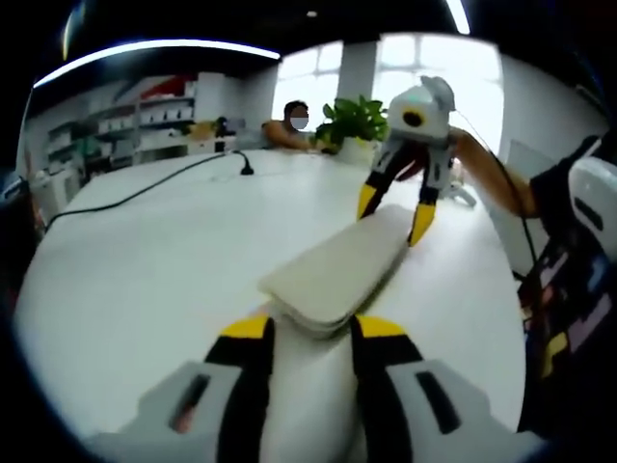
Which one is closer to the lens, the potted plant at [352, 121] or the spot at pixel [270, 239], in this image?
The spot at pixel [270, 239].
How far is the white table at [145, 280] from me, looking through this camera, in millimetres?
~124 millimetres.
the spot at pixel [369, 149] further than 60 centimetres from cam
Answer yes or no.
Yes.
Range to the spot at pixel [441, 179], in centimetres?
~19.2 centimetres.
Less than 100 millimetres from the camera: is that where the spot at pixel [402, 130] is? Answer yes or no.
No.
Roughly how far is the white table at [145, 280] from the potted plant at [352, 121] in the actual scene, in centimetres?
~102.8 centimetres.
